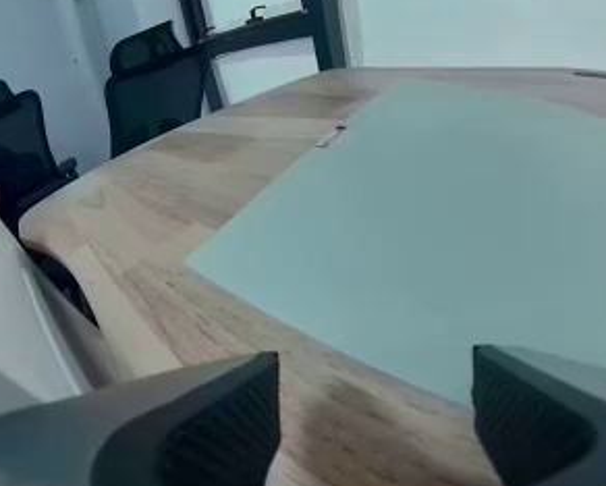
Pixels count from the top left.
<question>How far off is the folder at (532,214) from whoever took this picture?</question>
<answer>Approx. 15.8 cm.</answer>
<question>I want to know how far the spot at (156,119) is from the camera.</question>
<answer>Approx. 108.5 cm.</answer>
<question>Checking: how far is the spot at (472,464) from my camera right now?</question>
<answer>Approx. 8.4 cm.</answer>
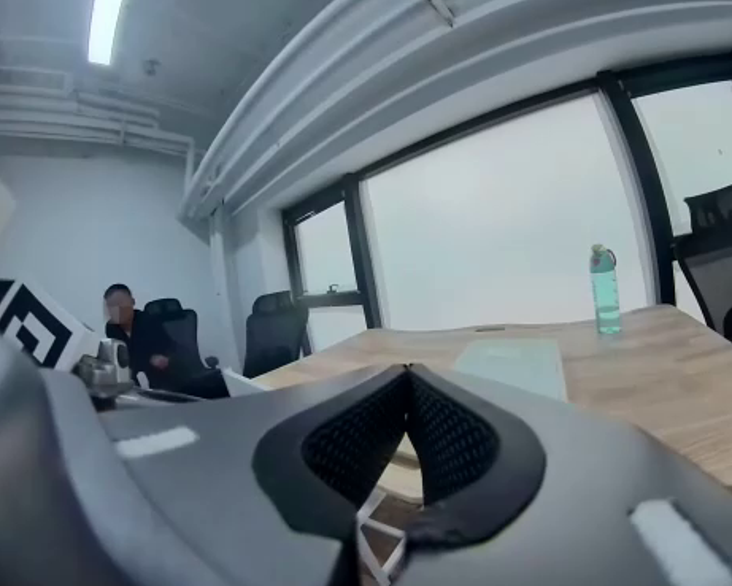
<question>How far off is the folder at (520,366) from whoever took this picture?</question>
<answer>Approx. 44.1 cm.</answer>
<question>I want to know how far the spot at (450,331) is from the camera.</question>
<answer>Approx. 101.0 cm.</answer>
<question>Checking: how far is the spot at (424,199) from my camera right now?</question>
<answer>Approx. 131.9 cm.</answer>
